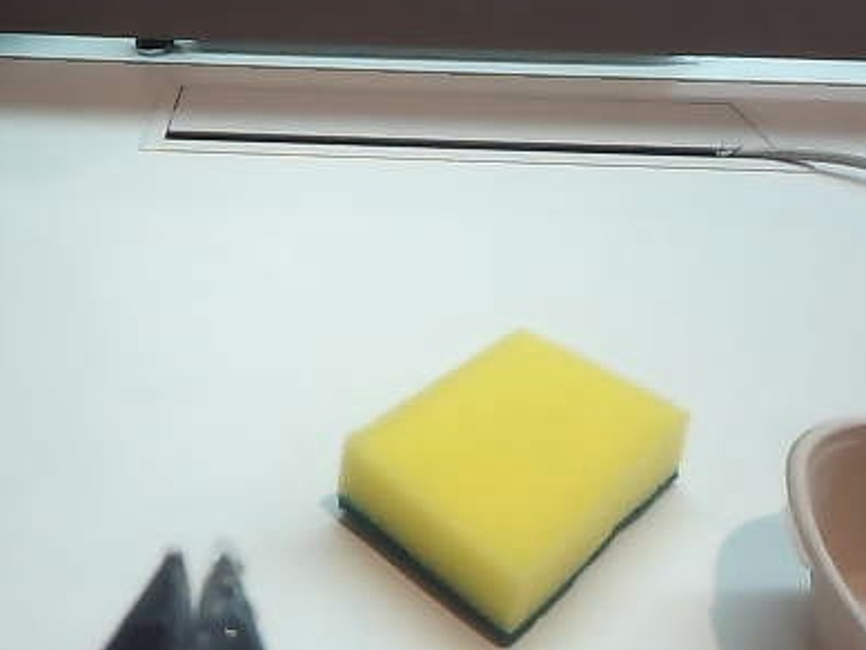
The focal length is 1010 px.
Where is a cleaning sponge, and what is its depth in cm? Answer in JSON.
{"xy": [499, 475], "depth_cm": 30.8}
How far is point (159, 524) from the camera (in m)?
0.328
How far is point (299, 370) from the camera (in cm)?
40.4
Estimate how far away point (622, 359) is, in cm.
42.1
